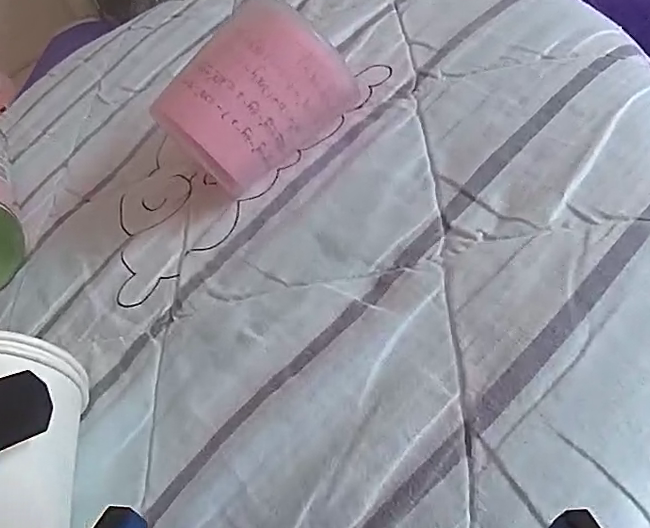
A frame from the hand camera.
1. Distance from the spot at pixel (182,179) to the spot at pixel (205,54) in mm? Tell me briefly.
It's about 72 millimeters.
2. If you measured straight from the spot at pixel (578,418) to the spot at pixel (28,258) with a ruler, what would you get in mm? Tell me briefly.
Somewhere around 292 millimeters.
3. For this image, is the spot at pixel (598,111) less than 300 millimeters away from the camera?
Yes
4. Which one is closer up, the spot at pixel (205,54) or the spot at pixel (578,418)? Tell me briefly.
The closer one is the spot at pixel (578,418).
